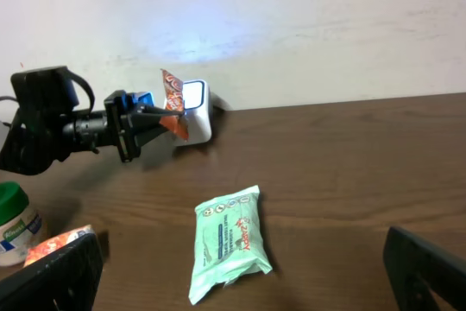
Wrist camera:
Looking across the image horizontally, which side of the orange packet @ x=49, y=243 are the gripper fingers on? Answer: right
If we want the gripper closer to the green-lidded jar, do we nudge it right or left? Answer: left
